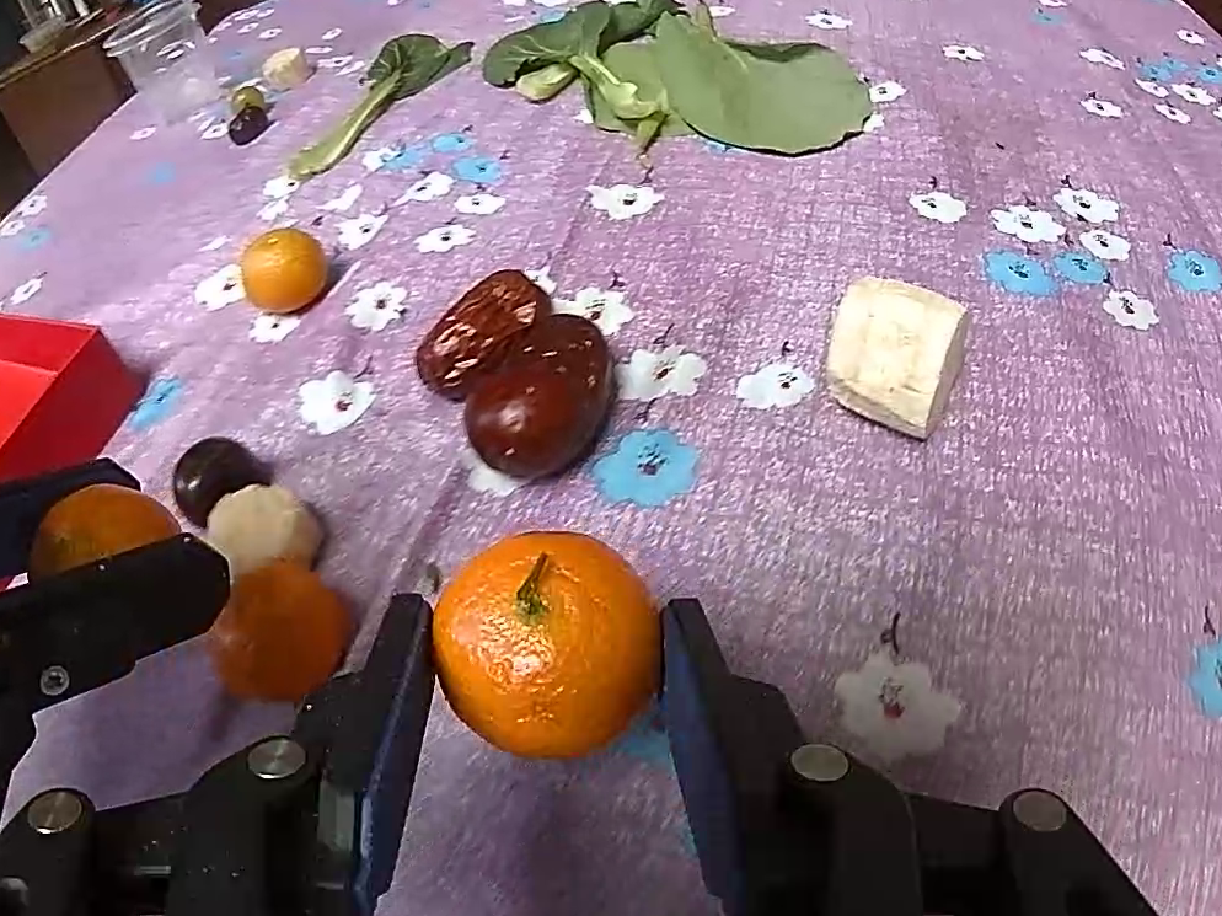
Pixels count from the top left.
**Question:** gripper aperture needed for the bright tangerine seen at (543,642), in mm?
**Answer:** 34

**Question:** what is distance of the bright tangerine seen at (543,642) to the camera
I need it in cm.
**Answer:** 10.3

